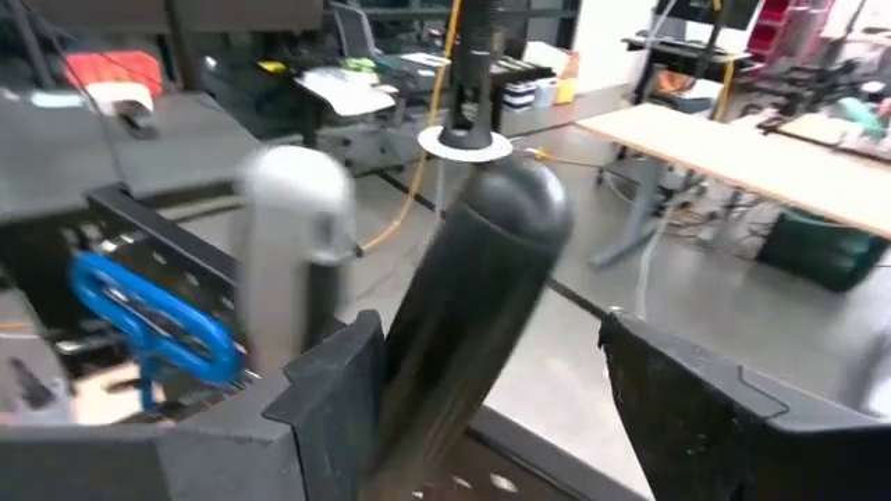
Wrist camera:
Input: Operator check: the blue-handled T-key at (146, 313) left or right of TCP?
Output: left
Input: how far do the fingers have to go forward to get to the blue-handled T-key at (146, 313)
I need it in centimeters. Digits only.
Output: 6.6
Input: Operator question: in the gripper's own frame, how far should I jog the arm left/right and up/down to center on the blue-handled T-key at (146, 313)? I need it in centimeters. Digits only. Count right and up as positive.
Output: [-13.7, -3.2]
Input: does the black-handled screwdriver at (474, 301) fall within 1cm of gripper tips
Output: no
